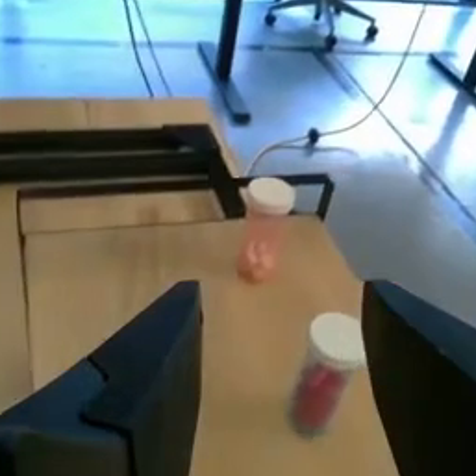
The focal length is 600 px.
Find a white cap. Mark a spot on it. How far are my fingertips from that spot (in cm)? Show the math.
Where the fingertips would meet: pixel (296, 302), depth ≈ 10.9 cm
White cap: pixel (338, 339), depth ≈ 25.6 cm
Ahead = object depth - fingertip depth = 25.6 - 10.9 = 14.7 cm
Right of the fingertips ≈ 3.2 cm
Down from the fingertips ≈ 4.1 cm
Distance = √(ahead² + right² + down²) = √(14.7² + 3.2² + 4.1²) = 15.6 cm
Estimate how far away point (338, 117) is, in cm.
264.8
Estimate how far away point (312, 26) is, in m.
3.444
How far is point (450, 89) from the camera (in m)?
3.074
